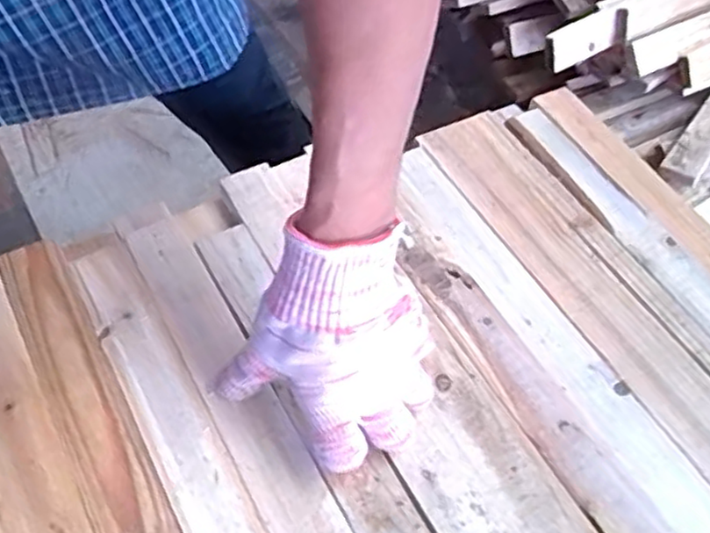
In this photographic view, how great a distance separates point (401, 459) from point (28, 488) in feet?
0.708

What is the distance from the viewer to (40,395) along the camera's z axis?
0.450m

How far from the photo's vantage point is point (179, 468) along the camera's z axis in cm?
42.4

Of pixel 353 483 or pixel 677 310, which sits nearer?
pixel 353 483

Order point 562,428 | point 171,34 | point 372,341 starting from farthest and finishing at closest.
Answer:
point 171,34 > point 562,428 > point 372,341

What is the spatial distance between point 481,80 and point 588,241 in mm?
502

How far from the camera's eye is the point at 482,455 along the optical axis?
433 mm

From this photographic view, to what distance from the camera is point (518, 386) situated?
461mm

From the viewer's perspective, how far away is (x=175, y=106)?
2.321 feet

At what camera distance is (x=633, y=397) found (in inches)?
18.03

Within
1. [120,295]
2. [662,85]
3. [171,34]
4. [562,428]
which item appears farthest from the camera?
[662,85]

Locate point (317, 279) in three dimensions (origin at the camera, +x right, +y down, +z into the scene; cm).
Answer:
(-1.9, 0.7, 37.4)

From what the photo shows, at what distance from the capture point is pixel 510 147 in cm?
60.0

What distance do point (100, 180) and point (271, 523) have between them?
80.3 cm

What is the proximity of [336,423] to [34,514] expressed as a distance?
17.6cm

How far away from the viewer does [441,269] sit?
1.696ft

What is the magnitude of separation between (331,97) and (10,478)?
28.6 cm

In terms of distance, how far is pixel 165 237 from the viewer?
0.534 metres

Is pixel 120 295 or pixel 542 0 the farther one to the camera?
pixel 542 0

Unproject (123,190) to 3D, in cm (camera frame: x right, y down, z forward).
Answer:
(-34.1, -11.3, 106.8)

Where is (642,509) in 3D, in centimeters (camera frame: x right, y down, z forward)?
(17.6, 14.8, 41.3)

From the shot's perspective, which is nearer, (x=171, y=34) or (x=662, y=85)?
(x=171, y=34)

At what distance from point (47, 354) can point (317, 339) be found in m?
0.196
